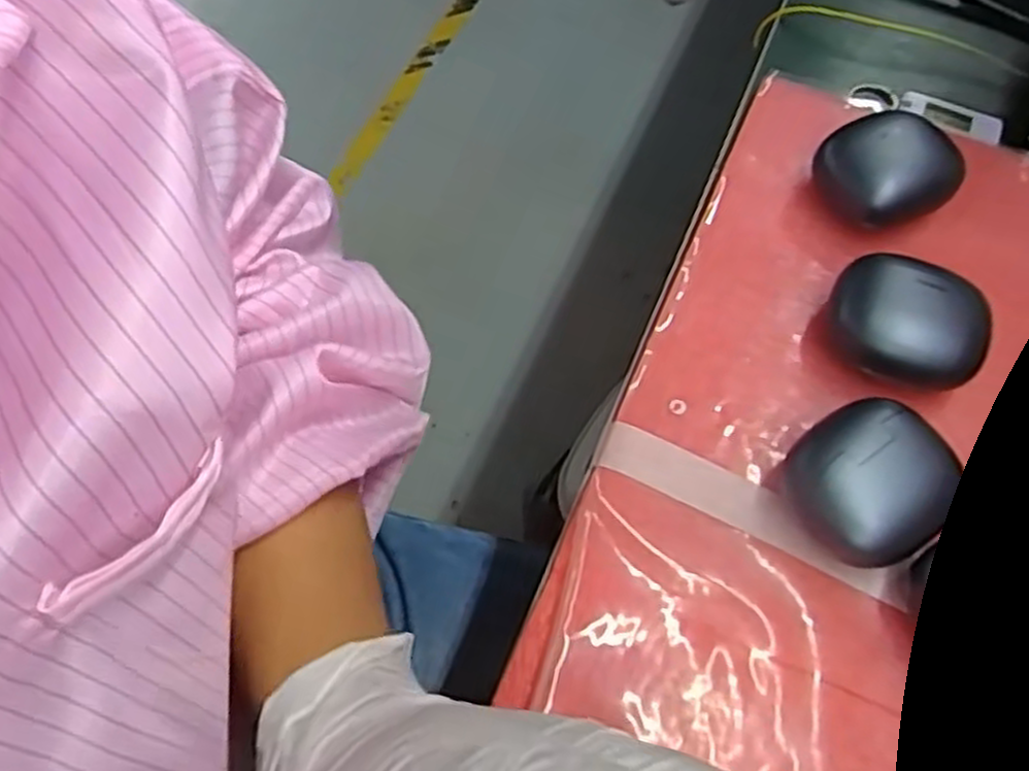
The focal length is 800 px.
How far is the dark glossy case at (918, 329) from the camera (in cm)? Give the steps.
Opposite edges: (825, 320), (992, 320)
Real size ≈ 6.3 cm
Apparent size = 992 - 825 = 167 px
Distance from the camera = focal length × real size / apparent size = 800 × 6.3 / 167 = 30.2 cm
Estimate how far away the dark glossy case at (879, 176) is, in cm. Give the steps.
Opposite edges: (811, 170), (966, 170)
Real size ≈ 6.6 cm
Apparent size = 966 - 811 = 155 px
Distance from the camera = focal length × real size / apparent size = 800 × 6.6 / 155 = 34.1 cm
